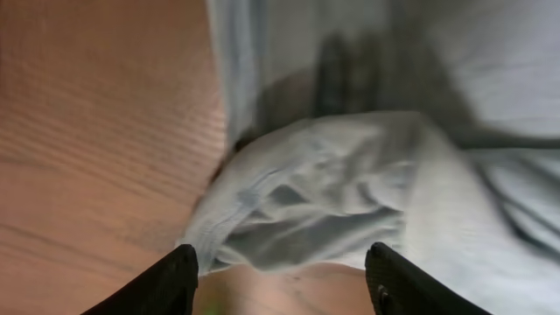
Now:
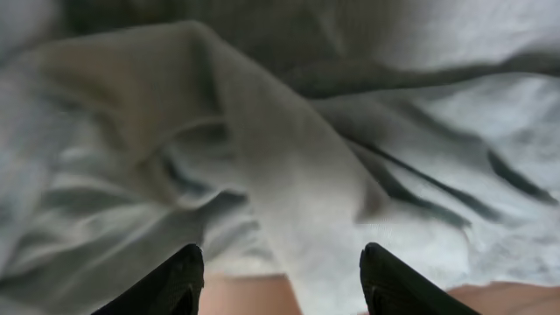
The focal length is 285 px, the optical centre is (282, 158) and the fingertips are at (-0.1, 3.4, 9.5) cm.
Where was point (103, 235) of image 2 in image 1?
[287, 219]
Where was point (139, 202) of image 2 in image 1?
[315, 204]
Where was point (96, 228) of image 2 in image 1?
[286, 214]
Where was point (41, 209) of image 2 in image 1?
[265, 197]
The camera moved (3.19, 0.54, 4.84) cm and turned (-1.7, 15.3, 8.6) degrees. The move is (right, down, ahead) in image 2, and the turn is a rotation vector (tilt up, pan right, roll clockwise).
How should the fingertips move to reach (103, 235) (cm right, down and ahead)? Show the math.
Same point in image 1: (287, 219)
Lens distortion: small
Without the rotation = (287, 219) rotated by (1.7, -15.3, -8.6) degrees = (219, 216)
Shift in x = 219 - 103 = 116 px
Pixels from centre = 219 - 282 = -63 px
Depth = (focal length · move right - pixels from centre · move ahead) / shift = (285 · 3.19 - (-63) · 4.84) / 116 = (909.15 - (-304.92)) / 116 = 1214.07 / 116 = 10.5 cm
Right of the camera = (x - centre x) · depth / focal length = (103 - 282) · 10.5 / 285 = -6.6 cm
Down from the camera = (y - centre y) · depth / focal length = (235 - 158) · 10.5 / 285 = 2.8 cm
Offset = (right, down, depth) - fingertips = (-6.6, 2.8, 10.5) - (-0.1, 3.4, 9.5) = (-6.5, -0.6, 1.0) cm
Would closing now pinch that exact spot? no
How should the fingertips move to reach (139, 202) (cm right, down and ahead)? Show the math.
Same point in image 1: (315, 204)
Lens distortion: small
Without the rotation = (315, 204) rotated by (1.7, -15.3, -8.6) degrees = (245, 196)
Shift in x = 245 - 139 = 106 px
Pixels from centre = 245 - 282 = -37 px
Depth = (focal length · move right - pixels from centre · move ahead) / shift = (285 · 3.19 - (-37) · 4.84) / 106 = (909.15 - (-179.08)) / 106 = 1088.23 / 106 = 10.3 cm
Right of the camera = (x - centre x) · depth / focal length = (139 - 282) · 10.3 / 285 = -5.2 cm
Down from the camera = (y - centre y) · depth / focal length = (202 - 158) · 10.3 / 285 = 1.6 cm
Offset = (right, down, depth) - fingertips = (-5.2, 1.6, 10.3) - (-0.1, 3.4, 9.5) = (-5.1, -1.8, 0.8) cm
Would closing now pinch that exact spot? no
